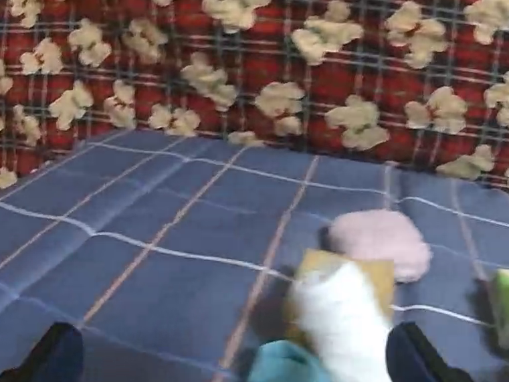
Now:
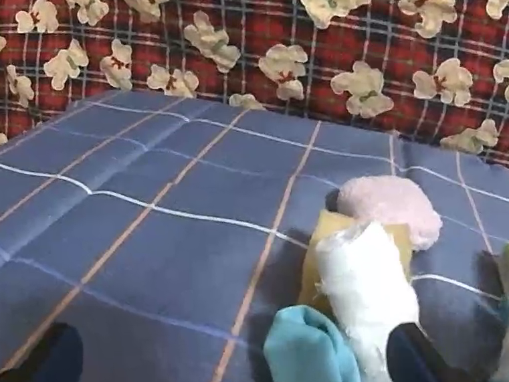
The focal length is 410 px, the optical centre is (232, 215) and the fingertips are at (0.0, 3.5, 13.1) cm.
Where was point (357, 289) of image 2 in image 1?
[332, 325]
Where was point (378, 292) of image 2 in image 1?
[351, 328]
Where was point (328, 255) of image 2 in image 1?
[305, 294]
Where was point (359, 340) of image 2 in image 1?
[336, 372]
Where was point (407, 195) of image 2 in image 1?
[395, 228]
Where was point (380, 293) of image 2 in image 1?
[353, 328]
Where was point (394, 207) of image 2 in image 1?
[381, 241]
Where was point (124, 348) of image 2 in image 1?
[120, 380]
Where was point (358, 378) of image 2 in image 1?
out of view
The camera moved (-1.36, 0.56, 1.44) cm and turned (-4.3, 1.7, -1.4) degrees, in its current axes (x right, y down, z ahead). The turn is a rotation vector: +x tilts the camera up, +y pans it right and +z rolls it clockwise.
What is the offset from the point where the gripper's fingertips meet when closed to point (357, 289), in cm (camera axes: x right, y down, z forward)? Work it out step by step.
Same point in image 1: (332, 325)
Lens distortion: small
Without the rotation = (332, 325) rotated by (4.3, -1.7, 1.4) degrees = (315, 294)
Shift in x = 315 - 357 = -42 px
Pixels from centre = 315 - 232 = 83 px
Depth = (focal length * move right - pixels from centre * move ahead) / shift = (410 * (-1.36) - 83 * 1.44) / (-42) = (-557.6 - 119.52) / (-42) = -677.12 / (-42) = 16.1 cm
Right of the camera ≈ 5.1 cm
Down from the camera ≈ 3.0 cm
From the fingertips = (right, down, depth) - fingertips = (5.1, 3.0, 16.1) - (0.0, 3.5, 13.1) = (5.1, -0.5, 3.0) cm
Would closing now pinch that exact spot? no
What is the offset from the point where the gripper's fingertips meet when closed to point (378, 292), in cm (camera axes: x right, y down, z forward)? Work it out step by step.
Same point in image 1: (351, 328)
Lens distortion: small
Without the rotation = (351, 328) rotated by (4.3, -1.7, 1.4) degrees = (334, 297)
Shift in x = 334 - 378 = -44 px
Pixels from centre = 334 - 232 = 102 px
Depth = (focal length * move right - pixels from centre * move ahead) / shift = (410 * (-1.36) - 102 * 1.44) / (-44) = (-557.6 - 146.88) / (-44) = -704.48 / (-44) = 16.0 cm
Right of the camera ≈ 6.0 cm
Down from the camera ≈ 3.2 cm
From the fingertips = (right, down, depth) - fingertips = (6.0, 3.2, 16.0) - (0.0, 3.5, 13.1) = (6.0, -0.3, 2.9) cm
Would closing now pinch that exact spot? no
